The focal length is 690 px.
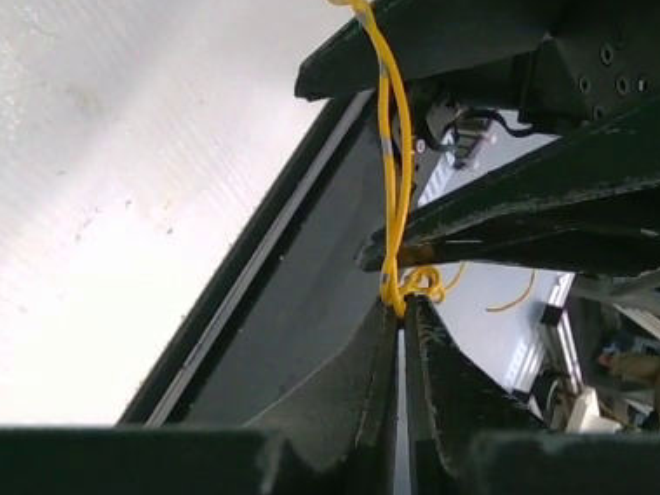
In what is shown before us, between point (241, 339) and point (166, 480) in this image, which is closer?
point (166, 480)

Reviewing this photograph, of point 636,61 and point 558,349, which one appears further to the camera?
point 558,349

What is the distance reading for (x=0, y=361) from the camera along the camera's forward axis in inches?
11.04

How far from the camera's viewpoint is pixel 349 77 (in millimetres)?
181

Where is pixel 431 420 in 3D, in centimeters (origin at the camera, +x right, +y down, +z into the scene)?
(1.2, 2.0, 7.9)

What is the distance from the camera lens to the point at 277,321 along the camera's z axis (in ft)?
1.359

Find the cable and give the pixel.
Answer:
(397,149)

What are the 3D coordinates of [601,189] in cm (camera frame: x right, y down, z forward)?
(5.4, -1.2, 13.0)

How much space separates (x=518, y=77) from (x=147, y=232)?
0.894ft

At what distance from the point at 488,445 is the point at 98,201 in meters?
0.289

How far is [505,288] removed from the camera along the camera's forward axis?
2.406 feet

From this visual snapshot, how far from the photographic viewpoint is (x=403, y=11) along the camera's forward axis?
6.47 inches

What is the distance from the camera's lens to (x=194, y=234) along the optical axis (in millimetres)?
349

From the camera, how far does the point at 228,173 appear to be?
14.15 inches

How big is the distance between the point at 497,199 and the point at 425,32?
5.6cm

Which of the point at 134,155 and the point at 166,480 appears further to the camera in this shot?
the point at 134,155

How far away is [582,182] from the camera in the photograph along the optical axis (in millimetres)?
132

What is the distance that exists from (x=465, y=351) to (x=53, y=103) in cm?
49.8
